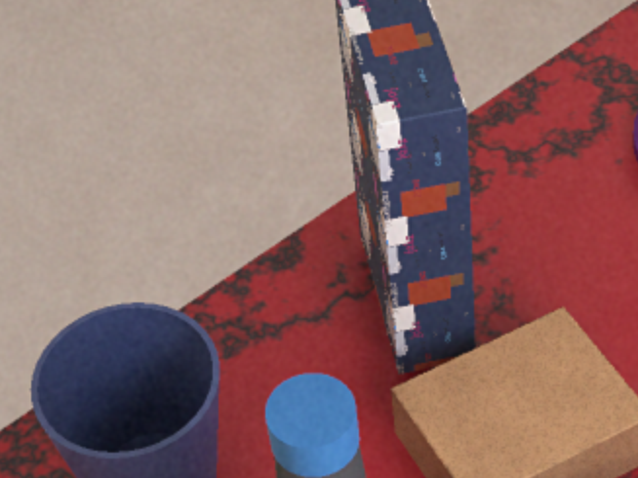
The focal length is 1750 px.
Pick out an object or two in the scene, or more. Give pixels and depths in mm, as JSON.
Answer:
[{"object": "cup", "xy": [133, 404], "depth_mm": 840}, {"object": "box", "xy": [408, 166], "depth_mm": 759}]

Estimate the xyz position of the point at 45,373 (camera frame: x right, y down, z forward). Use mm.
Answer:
(-123, 61, 786)

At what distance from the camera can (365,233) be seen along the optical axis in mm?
894

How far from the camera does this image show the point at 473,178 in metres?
0.95

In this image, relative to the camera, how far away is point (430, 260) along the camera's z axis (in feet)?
2.65

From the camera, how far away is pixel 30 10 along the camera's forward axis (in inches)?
97.76

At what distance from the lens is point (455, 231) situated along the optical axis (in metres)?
0.80

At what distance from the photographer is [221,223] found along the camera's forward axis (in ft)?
7.17

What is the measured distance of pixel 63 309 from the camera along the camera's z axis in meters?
2.12

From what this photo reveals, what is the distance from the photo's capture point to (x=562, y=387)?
0.81 meters
